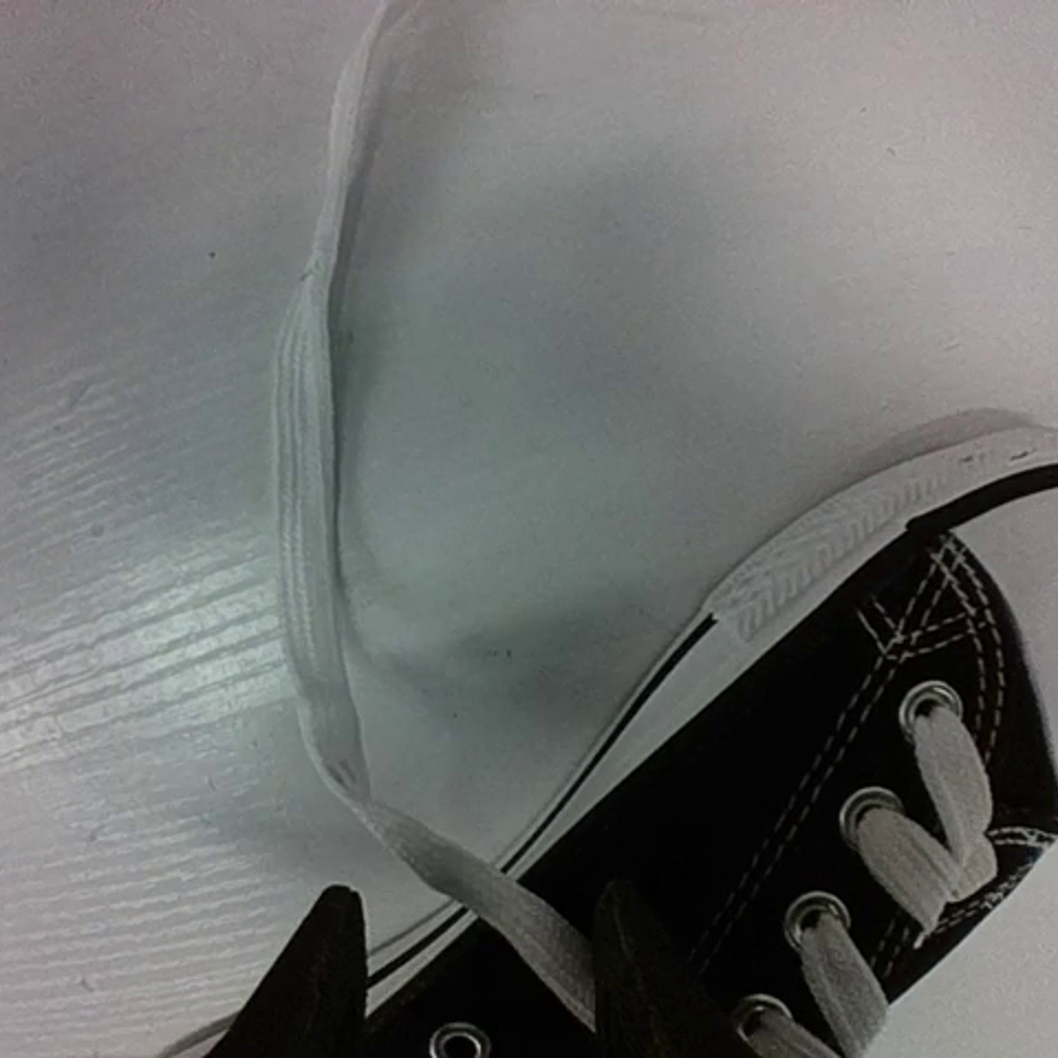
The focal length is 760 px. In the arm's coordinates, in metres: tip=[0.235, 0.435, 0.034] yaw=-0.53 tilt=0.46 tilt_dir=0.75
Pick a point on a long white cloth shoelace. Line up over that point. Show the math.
Long white cloth shoelace: at (922, 871)
Where the gripper would land: (494, 896)
Offset right in the image ≈ 0.057 m
Offset up in the image ≈ 0.004 m
Image right, in the arm's axes = (cos(yaw), sin(yaw)) = (cos(-0.53), sin(-0.53)) = (0.863, -0.506)
Image up, in the arm's axes = (-sin(yaw), cos(yaw)) = (0.506, 0.863)
Move = offset right * image right + offset up * image up = 0.057 * (0.863, -0.506) + 0.004 * (0.506, 0.863) = (0.051, -0.025) m
New position = tip + move = (0.235, 0.435) + (0.051, -0.025) = (0.286, 0.410) m
Distance to move = sqrt(0.051^2 + (-0.025)^2) = 0.057 m
Already lined up (within 0.02 m)? 0.057 >= 0.02, so no
